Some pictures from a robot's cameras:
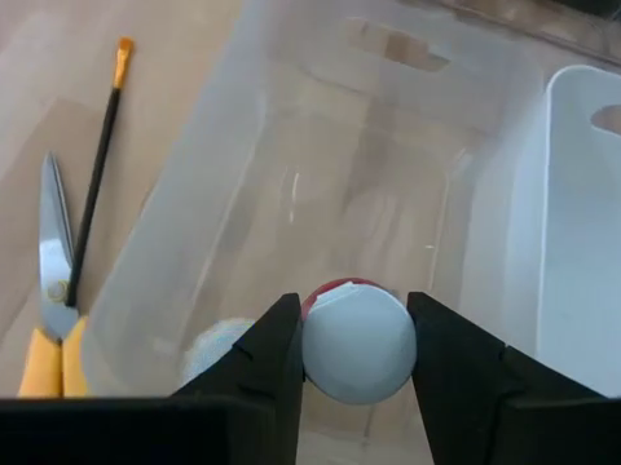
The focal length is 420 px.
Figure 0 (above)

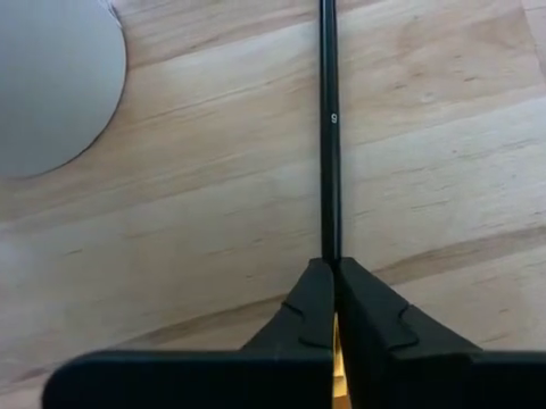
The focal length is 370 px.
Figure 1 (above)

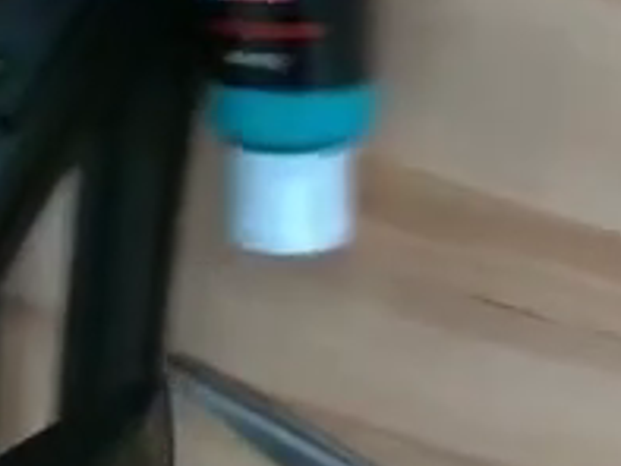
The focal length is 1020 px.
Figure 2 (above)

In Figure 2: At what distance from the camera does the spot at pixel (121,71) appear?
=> approx. 8.7 in
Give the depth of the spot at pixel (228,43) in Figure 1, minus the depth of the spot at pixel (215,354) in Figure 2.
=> -6.2 in
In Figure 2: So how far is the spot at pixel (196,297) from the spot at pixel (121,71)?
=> approx. 3.2 in
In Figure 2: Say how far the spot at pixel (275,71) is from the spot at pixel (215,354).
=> approx. 3.8 in
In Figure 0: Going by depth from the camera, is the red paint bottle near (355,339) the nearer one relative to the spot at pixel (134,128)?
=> yes
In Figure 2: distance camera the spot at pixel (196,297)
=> approx. 11.1 in
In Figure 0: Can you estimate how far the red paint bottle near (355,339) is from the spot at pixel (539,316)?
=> approx. 3.7 in
